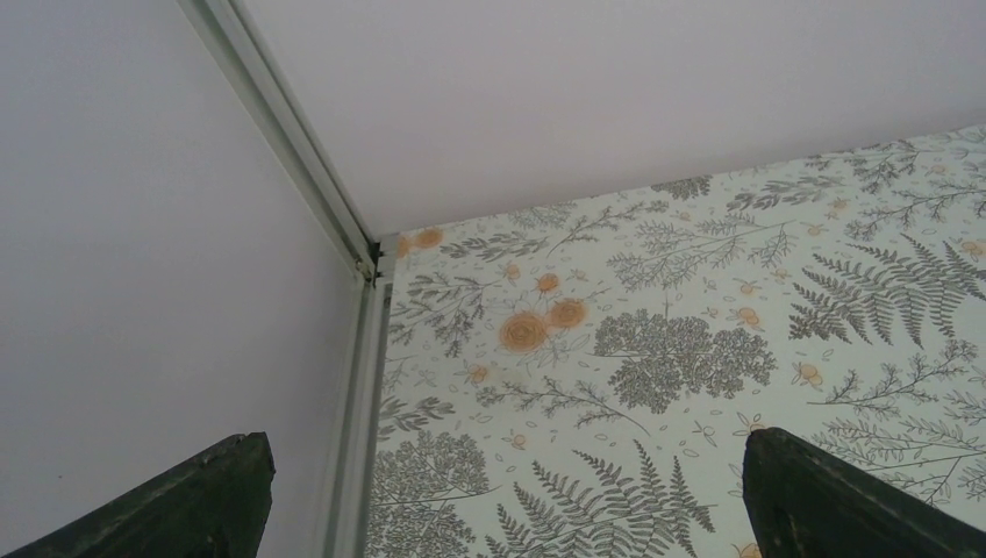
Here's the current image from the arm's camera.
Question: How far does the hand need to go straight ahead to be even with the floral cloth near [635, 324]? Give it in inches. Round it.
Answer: 11 in

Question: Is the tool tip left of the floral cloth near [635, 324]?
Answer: Yep

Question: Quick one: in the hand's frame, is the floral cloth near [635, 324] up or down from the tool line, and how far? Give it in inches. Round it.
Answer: Down 5 in

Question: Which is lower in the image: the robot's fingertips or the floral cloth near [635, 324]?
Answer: The robot's fingertips

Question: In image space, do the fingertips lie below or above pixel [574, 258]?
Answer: Below

